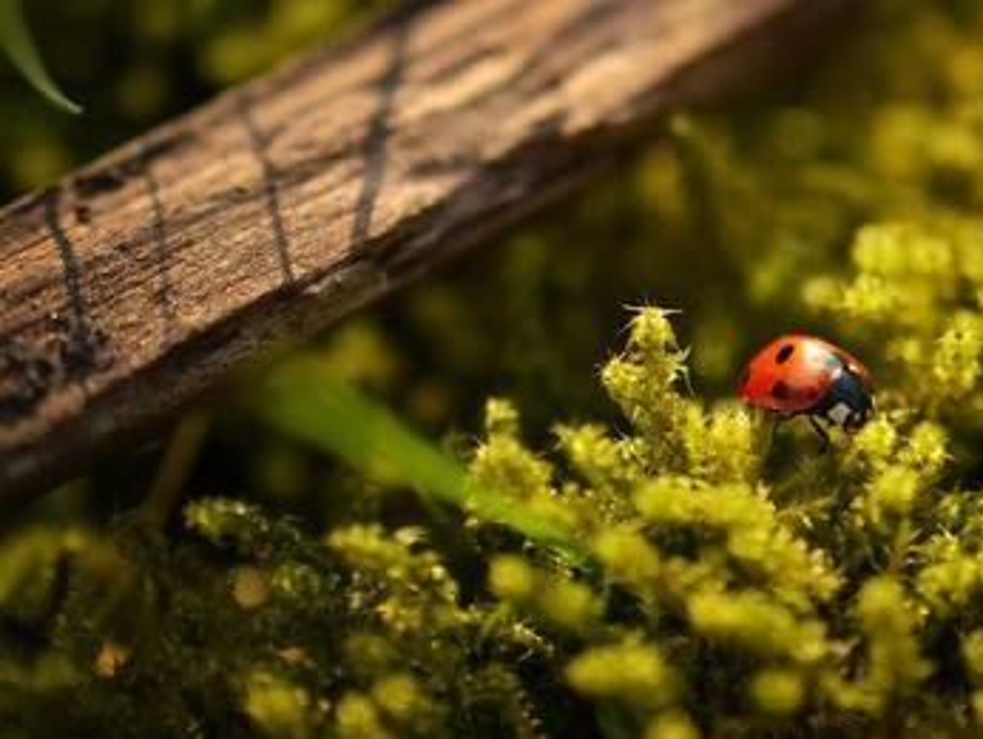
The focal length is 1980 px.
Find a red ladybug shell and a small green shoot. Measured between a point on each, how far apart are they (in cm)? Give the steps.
Red ladybug shell: pixel (796, 373), depth ≈ 9.8 cm
Small green shoot: pixel (390, 450), depth ≈ 9.5 cm
Gap in the image plane ≈ 2.0 cm
Depth gap = 9.8 − 9.5 = 0.3 cm
Total distance = √(gap in the image plane² + depth gap²) = √(2.0² + 0.3²) = 2.0 cm
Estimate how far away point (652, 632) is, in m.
0.091
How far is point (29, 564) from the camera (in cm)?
10.1
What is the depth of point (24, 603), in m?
0.099
